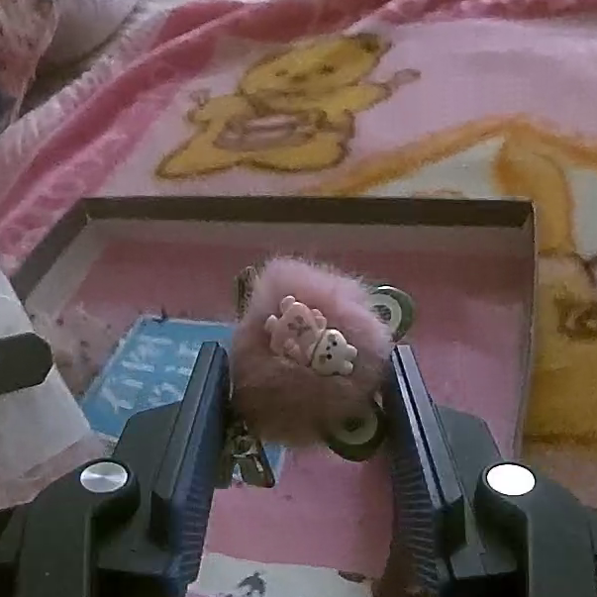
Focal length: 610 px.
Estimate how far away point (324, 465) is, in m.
0.244
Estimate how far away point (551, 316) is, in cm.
27.9
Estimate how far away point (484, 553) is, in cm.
6.5
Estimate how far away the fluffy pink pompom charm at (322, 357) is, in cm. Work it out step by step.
True size ~ 2.9 cm
Endpoints: (233, 340), (385, 370)
Apparent size = sqrt((385 - 233)**2 + (370 - 340)**2) = 155 px
Distance = focal length * true size / apparent size = 610 * 2.9 / 155 = 11.4 cm
